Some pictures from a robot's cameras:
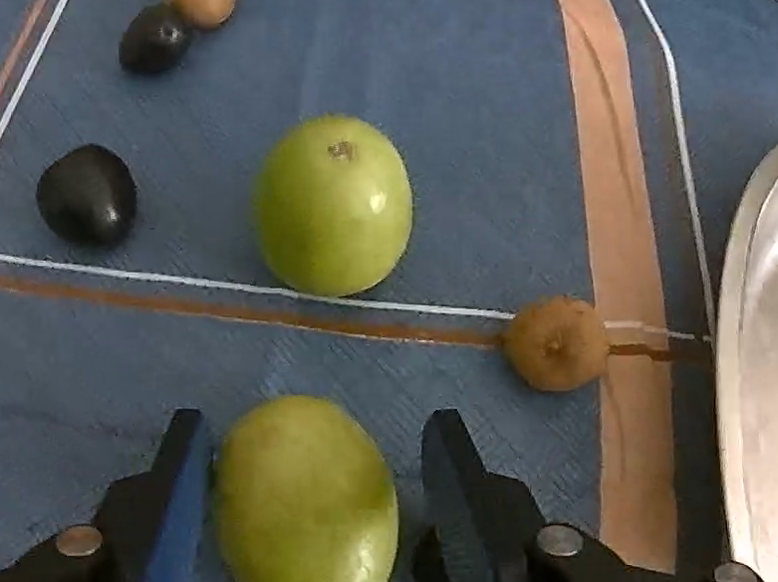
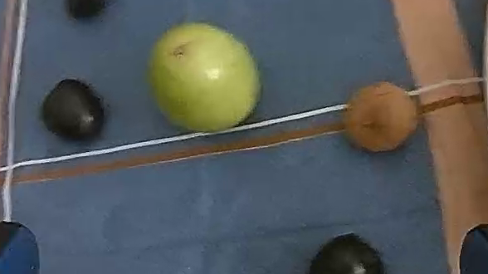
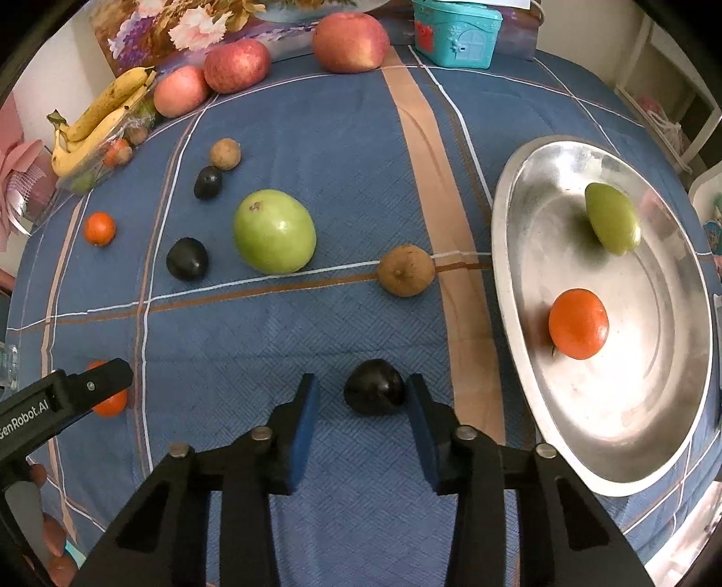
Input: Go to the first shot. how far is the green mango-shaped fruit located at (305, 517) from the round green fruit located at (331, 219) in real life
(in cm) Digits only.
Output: 6.0
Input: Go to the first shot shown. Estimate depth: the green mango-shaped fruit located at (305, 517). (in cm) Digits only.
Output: 10.8
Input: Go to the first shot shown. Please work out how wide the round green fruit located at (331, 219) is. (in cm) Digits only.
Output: 3.6
